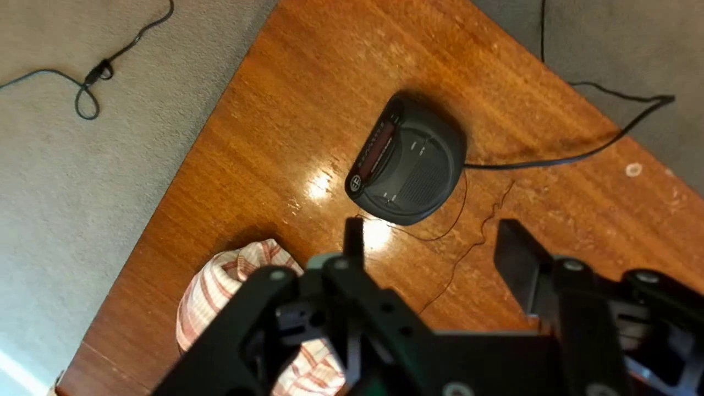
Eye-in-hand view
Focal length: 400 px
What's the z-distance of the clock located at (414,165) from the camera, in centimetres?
42.3 centimetres
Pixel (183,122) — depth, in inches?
55.6 inches
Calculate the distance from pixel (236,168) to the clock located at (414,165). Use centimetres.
23.6 centimetres
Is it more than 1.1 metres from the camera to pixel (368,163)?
Nope
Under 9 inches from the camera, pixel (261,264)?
Nope
